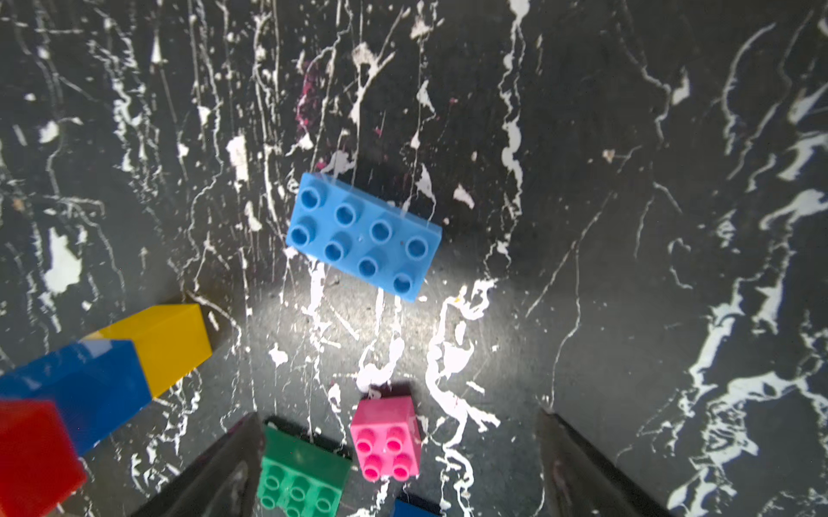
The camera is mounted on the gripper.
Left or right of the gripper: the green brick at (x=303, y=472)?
Left.
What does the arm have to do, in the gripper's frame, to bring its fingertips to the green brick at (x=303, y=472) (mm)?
59 millimetres left; 91 millimetres down; 37 millimetres forward.
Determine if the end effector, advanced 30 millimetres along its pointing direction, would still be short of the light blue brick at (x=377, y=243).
Yes.
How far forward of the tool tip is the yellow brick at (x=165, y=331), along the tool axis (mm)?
Roughly 56 millimetres.
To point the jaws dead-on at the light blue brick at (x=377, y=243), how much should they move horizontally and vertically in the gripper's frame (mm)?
11 millimetres left; 41 millimetres up.
